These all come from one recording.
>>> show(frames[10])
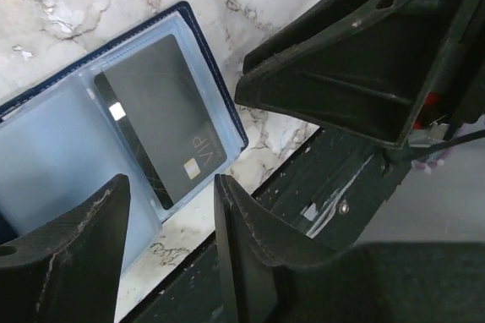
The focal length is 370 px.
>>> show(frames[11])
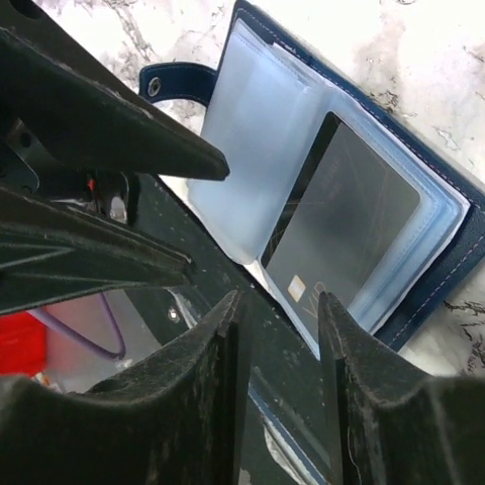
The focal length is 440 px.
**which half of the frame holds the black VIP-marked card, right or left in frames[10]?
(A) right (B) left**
(B) left

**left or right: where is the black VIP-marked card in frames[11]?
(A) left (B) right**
(B) right

